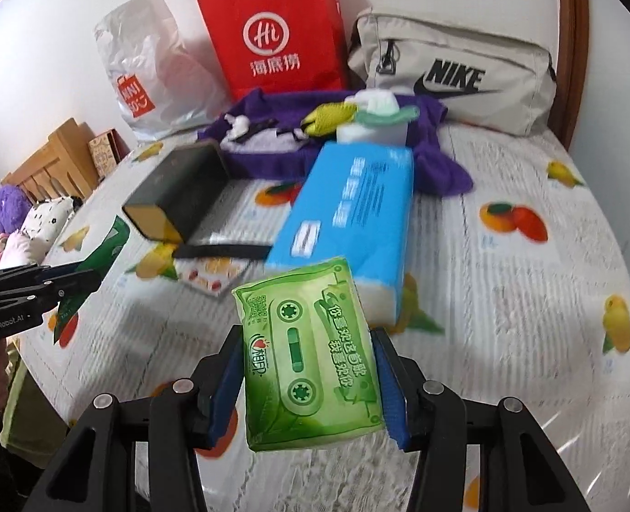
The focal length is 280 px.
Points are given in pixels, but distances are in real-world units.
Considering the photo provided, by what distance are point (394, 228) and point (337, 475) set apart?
165 mm

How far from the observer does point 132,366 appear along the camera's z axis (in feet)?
0.66

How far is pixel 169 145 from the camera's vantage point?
0.49m

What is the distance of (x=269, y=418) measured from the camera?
0.09 m

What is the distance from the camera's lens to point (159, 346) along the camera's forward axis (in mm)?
213

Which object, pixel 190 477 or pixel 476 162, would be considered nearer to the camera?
pixel 190 477

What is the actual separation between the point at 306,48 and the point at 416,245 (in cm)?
39.0

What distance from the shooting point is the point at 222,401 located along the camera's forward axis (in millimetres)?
74

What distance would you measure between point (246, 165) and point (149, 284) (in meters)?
0.18

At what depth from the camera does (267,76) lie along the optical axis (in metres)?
0.44

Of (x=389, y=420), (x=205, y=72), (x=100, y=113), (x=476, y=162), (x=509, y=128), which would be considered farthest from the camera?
(x=100, y=113)

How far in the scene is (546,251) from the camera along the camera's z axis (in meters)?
0.21

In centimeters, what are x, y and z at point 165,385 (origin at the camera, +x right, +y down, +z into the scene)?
(-12.2, 10.6, 18.9)

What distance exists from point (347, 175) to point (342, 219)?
51 millimetres

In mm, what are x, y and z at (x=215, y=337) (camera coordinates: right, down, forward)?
(-81, 66, 213)

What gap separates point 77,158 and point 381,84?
1.02 meters

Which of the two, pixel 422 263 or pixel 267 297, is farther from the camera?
pixel 422 263

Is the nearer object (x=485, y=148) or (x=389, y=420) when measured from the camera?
(x=389, y=420)

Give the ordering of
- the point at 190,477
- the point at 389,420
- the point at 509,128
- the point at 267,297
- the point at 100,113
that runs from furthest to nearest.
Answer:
the point at 100,113, the point at 509,128, the point at 267,297, the point at 389,420, the point at 190,477

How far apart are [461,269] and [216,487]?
254 millimetres

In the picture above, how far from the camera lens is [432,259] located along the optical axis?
227 mm

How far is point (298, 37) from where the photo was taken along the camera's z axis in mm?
371

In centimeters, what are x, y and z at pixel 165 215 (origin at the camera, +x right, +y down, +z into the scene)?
(-15.0, -4.1, 25.2)
